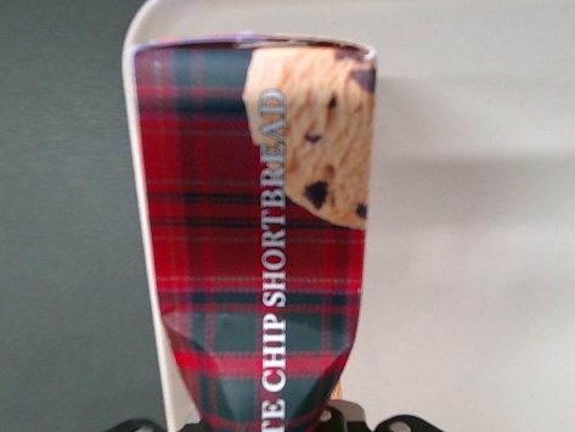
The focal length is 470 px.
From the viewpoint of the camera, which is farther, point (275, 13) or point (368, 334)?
point (368, 334)

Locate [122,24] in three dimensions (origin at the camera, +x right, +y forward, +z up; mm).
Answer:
(-74, 216, 86)

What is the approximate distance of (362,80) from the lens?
75 mm

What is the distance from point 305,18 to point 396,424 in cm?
17.4

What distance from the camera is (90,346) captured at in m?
0.238

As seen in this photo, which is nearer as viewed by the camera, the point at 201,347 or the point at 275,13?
the point at 201,347

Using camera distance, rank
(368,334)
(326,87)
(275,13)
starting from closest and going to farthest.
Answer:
1. (326,87)
2. (275,13)
3. (368,334)

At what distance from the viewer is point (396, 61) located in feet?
0.705

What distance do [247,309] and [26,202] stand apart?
0.608ft

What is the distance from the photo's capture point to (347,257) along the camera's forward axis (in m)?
0.082

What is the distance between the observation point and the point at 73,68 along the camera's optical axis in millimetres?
219

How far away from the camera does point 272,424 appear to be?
85 millimetres

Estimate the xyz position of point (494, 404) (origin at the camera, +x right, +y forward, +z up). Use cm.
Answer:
(10.9, 24.1, -10.0)

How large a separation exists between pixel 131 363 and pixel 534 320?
0.205 m

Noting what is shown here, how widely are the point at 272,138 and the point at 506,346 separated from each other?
0.696ft

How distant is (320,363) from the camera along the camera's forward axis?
0.277 ft

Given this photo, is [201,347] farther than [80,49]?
No

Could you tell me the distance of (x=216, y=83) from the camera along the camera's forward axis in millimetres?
75

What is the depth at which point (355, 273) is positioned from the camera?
0.270ft

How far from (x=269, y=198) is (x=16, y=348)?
21.6cm

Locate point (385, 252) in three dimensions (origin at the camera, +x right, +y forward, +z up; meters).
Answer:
(0.048, 0.228, -0.018)

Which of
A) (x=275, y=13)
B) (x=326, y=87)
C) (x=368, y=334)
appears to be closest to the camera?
(x=326, y=87)
